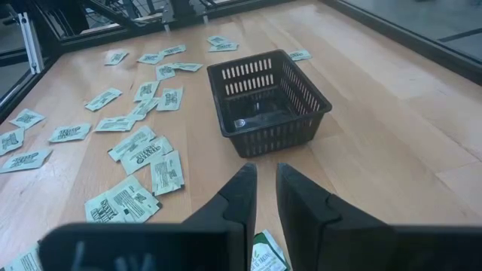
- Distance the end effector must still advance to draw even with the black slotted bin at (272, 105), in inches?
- It's 9.6 inches.
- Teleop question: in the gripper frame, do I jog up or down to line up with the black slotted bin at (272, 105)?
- Move the gripper down.
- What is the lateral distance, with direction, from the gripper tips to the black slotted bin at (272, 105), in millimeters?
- Estimate: 34 millimeters right.
